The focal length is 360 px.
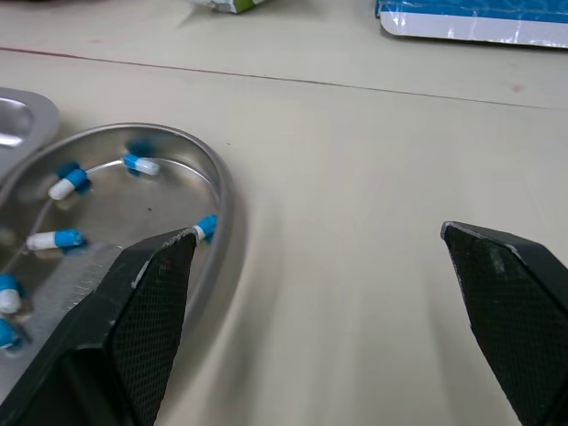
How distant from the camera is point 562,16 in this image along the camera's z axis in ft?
0.910

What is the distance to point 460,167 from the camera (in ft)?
0.645

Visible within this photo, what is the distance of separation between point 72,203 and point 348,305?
15.0 centimetres

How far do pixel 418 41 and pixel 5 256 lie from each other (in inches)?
13.02

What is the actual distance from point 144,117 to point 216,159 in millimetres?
89

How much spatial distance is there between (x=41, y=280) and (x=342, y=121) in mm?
184

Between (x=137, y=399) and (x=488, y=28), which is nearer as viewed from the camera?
(x=137, y=399)

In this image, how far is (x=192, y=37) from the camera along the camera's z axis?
12.66 inches

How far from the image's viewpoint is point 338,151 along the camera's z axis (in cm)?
20.7

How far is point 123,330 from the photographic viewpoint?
6.0cm

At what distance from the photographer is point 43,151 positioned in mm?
184

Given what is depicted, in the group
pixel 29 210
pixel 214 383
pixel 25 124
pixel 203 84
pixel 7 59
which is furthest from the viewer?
pixel 7 59

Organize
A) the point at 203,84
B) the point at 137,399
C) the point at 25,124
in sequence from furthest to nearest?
the point at 203,84 → the point at 25,124 → the point at 137,399

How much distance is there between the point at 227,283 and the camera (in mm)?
150

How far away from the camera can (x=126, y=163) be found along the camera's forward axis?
0.204 metres

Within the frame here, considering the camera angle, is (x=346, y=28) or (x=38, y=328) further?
(x=346, y=28)

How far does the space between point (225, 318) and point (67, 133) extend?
170mm

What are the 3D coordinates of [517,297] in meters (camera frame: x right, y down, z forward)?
(0.046, 0.017, 0.070)

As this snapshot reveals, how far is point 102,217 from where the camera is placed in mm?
181

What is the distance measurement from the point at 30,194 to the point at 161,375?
0.152m

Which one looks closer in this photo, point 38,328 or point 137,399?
point 137,399

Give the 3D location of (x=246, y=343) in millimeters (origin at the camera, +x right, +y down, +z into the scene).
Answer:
(-14, 48, 131)

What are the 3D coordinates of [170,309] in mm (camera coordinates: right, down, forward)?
(-25, 21, 79)
